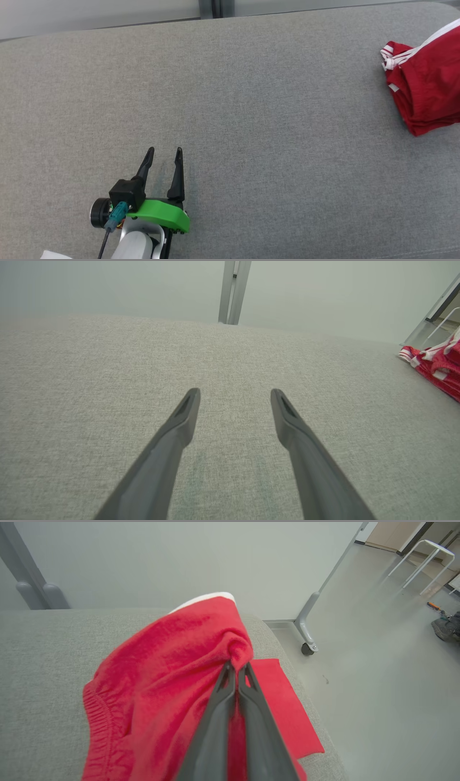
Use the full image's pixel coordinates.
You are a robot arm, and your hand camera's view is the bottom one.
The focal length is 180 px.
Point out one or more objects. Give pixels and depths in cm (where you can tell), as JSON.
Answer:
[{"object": "white stool", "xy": [425, 562]}, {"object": "garment", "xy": [161, 666]}, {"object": "wheeled frame leg", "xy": [307, 645], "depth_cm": 87.1}]

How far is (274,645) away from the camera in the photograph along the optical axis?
1.090 feet

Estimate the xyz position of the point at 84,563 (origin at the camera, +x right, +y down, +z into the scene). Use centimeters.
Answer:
(-39.6, -23.7, 46.9)

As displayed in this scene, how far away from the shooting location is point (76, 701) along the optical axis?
19.4 cm

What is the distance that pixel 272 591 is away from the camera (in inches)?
28.08

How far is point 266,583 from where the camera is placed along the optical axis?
0.674 m

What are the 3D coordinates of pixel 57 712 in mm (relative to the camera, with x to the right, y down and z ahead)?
(-184, 66, 182)

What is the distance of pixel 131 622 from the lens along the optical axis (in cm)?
28.9

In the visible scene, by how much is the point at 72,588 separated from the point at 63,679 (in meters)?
0.464

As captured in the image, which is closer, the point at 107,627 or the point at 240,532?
the point at 107,627

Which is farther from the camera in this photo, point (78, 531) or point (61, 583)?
point (61, 583)

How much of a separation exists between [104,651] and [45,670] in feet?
0.217

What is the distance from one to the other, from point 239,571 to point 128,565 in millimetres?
339

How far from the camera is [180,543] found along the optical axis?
0.489 m

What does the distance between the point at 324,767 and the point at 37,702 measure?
339mm

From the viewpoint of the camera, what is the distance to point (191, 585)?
0.592 m

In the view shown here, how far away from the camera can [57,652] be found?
223mm

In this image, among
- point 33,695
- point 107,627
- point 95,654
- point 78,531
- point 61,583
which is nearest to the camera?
point 33,695
